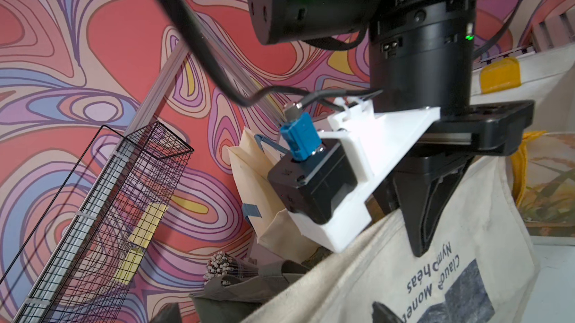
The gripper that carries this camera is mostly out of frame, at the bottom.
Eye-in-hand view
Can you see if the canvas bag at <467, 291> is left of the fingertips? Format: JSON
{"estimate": false}
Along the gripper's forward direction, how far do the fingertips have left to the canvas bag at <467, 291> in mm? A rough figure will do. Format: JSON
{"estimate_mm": 80}
